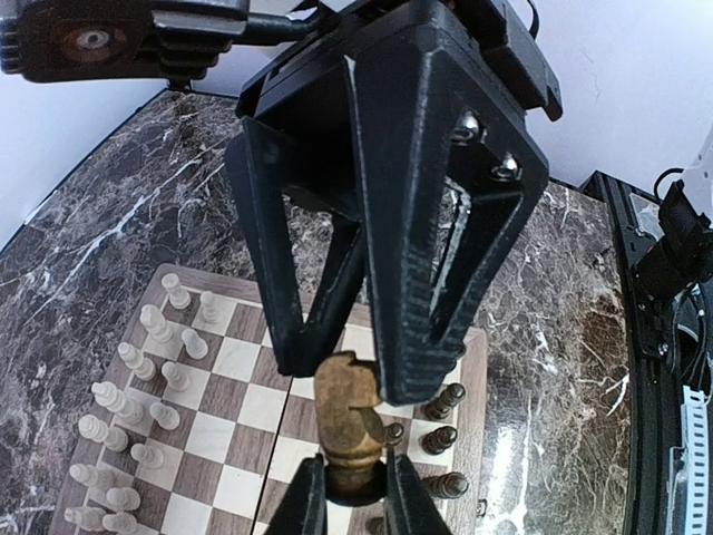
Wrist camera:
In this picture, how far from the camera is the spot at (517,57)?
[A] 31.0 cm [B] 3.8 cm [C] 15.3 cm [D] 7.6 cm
[D]
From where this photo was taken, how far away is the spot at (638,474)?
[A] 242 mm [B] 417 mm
[A]
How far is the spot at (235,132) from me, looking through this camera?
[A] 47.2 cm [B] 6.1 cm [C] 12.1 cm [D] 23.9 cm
[A]
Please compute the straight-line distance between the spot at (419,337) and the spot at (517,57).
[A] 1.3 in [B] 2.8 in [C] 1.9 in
[B]
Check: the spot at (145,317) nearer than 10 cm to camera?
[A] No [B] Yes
[A]
